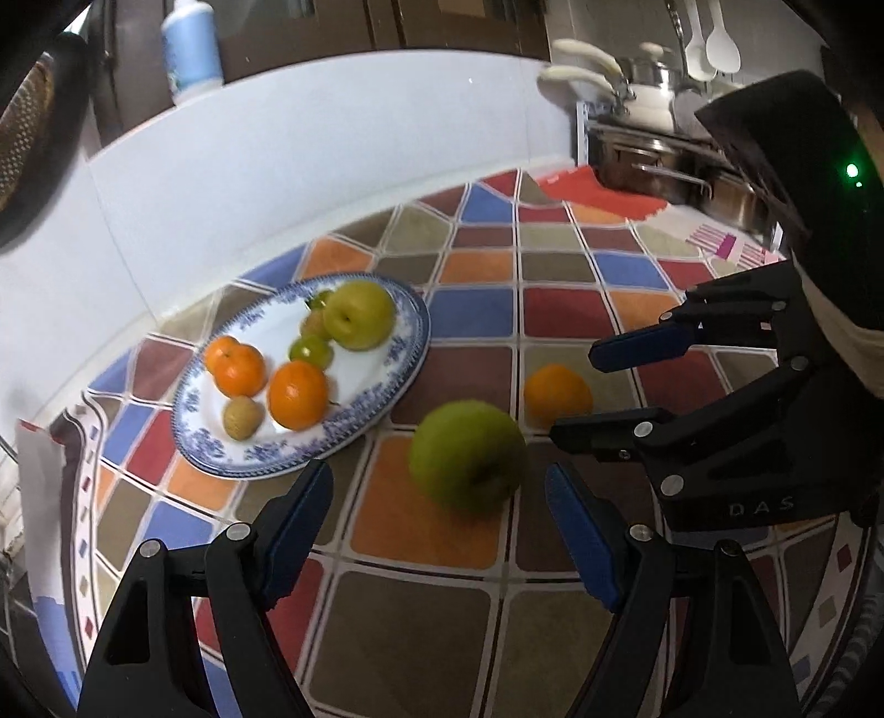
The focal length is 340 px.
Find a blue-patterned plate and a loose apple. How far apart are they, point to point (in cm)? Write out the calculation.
Blue-patterned plate: pixel (387, 387), depth ≈ 19.8 cm
Loose apple: pixel (468, 454), depth ≈ 12.7 cm
Offset in the image plane ≈ 4.7 cm
Depth offset = 19.8 - 12.7 = 7.1 cm
Total distance = √(offset in the image plane² + depth offset²) = √(4.7² + 7.1²) = 8.5 cm
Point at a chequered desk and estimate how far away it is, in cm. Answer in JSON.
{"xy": [420, 619], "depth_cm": 11.5}
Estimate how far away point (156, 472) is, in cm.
18.3
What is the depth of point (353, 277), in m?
0.304
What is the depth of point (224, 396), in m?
0.225
